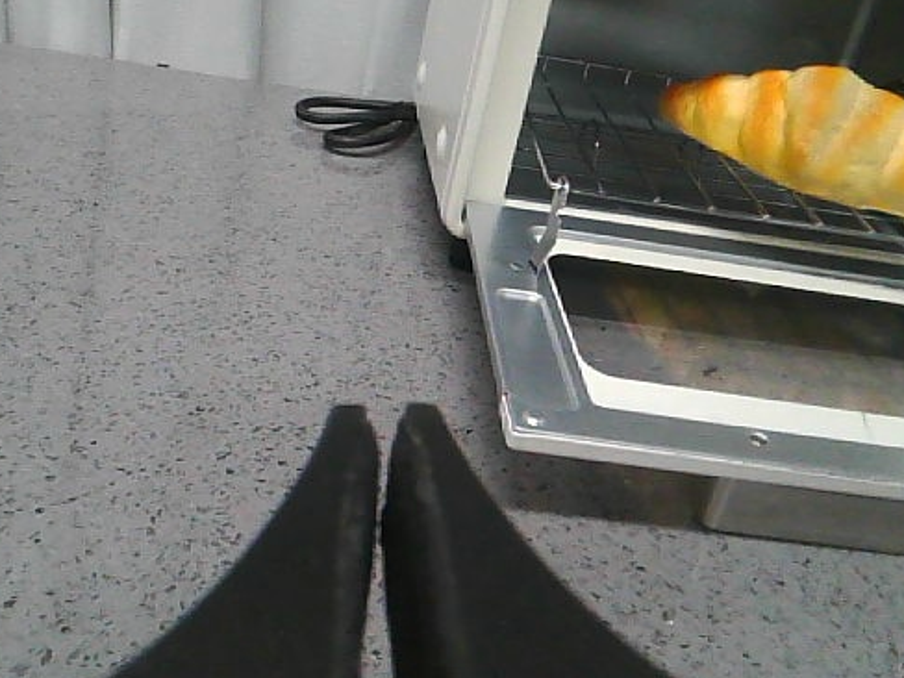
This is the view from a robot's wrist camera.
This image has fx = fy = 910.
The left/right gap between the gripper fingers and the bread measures 188 mm to the right.
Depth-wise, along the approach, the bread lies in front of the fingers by 271 mm.
